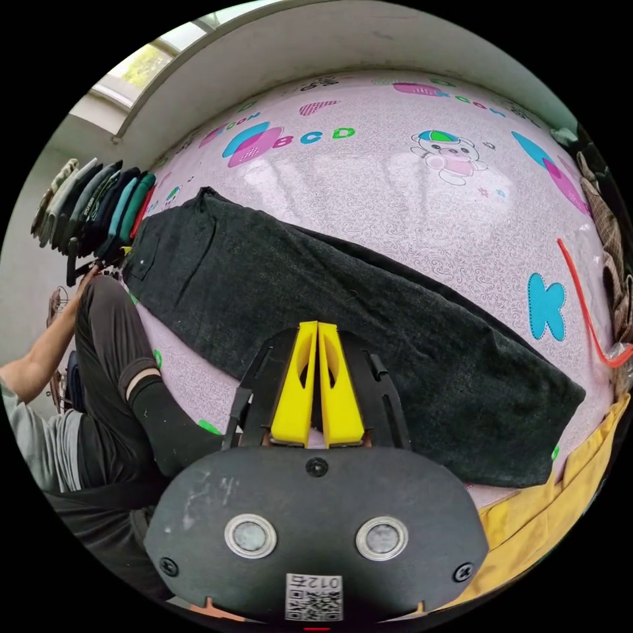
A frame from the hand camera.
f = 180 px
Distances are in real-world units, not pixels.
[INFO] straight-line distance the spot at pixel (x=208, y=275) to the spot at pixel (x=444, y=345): 15 inches
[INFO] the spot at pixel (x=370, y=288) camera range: 8 inches
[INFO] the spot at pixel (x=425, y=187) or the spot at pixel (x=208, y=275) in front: the spot at pixel (x=425, y=187)
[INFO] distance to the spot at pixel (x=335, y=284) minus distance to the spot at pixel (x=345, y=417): 6 inches
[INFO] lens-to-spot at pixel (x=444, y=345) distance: 7 inches
